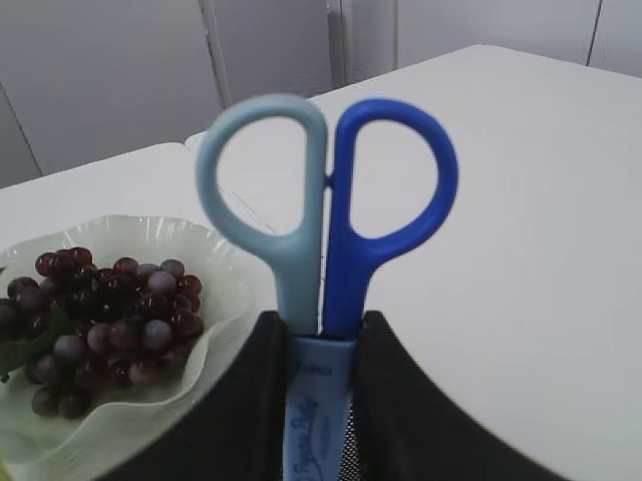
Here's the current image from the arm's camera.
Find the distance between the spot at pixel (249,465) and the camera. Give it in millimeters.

The spot at pixel (249,465) sits about 62 millimeters away.

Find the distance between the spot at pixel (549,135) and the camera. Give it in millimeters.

The spot at pixel (549,135) sits about 592 millimeters away.

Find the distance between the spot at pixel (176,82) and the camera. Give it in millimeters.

The spot at pixel (176,82) sits about 1098 millimeters away.

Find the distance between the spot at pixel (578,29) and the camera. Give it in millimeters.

The spot at pixel (578,29) sits about 814 millimeters away.

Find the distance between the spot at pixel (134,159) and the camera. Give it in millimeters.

The spot at pixel (134,159) sits about 641 millimeters away.

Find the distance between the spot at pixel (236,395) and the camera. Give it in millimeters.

The spot at pixel (236,395) sits about 81 millimeters away.

